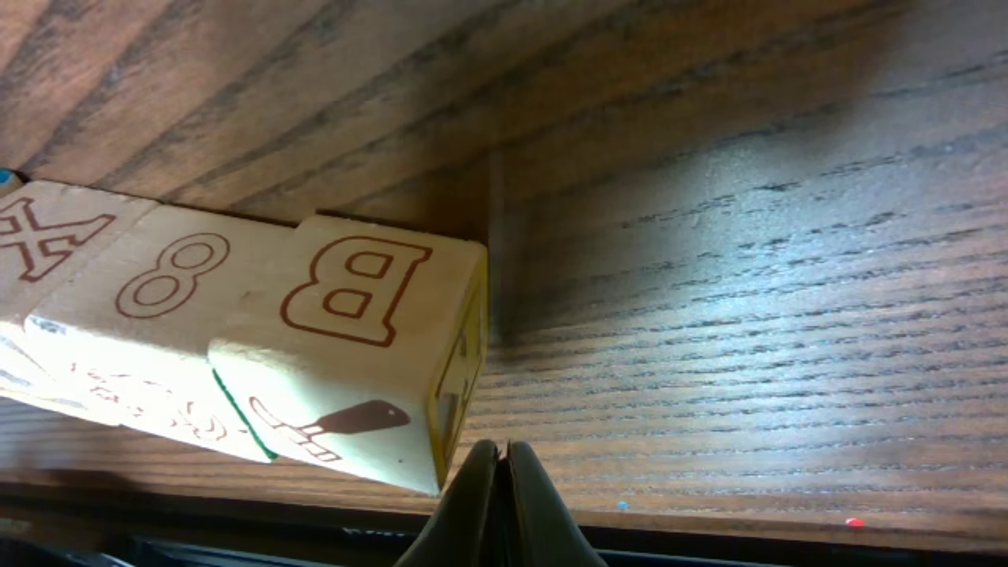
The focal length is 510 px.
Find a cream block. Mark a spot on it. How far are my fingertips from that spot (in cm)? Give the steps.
Where the fingertips would meet: at (498, 469), depth ≈ 9.5 cm
Cream block: at (348, 348), depth ≈ 6.6 cm
Forward = object depth - fingertip depth = 6.6 - 9.5 = -2.9 cm
Right of the fingertips ≈ -1.9 cm
Down from the fingertips ≈ -2.6 cm
Distance = √(forward² + right² + down²) = √((-2.9)² + (-1.9)² + (-2.6)²) = 4.3 cm
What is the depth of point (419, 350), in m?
0.066
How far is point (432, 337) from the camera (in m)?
0.068
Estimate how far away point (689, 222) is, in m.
0.069
